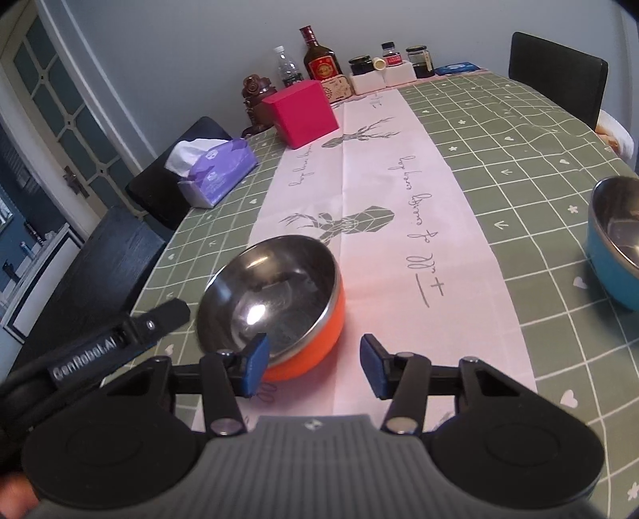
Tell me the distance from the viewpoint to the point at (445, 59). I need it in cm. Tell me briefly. Approximately 70.2cm.
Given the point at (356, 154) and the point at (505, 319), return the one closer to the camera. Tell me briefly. the point at (505, 319)
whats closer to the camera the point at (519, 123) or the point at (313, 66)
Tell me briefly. The point at (519, 123), by the look of it.
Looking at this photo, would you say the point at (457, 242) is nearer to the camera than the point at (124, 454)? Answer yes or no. no
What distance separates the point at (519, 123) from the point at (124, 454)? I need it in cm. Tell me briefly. 59.0cm
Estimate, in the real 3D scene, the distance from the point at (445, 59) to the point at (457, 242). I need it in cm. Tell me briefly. approx 80.8cm
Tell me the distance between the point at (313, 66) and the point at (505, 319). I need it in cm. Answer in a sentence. I get 85.6cm.
